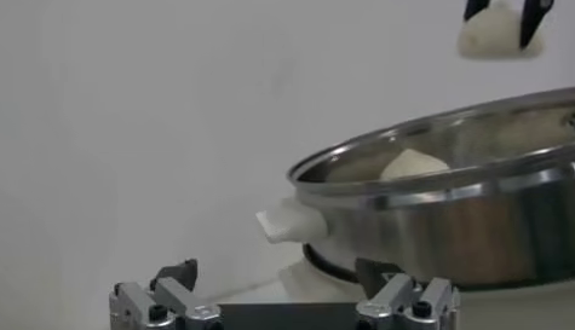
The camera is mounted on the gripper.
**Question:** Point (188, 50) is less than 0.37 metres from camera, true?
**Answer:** No

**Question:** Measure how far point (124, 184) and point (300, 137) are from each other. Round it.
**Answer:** Roughly 0.30 metres in a straight line.

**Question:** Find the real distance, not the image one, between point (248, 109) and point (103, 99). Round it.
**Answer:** They're about 0.23 metres apart.

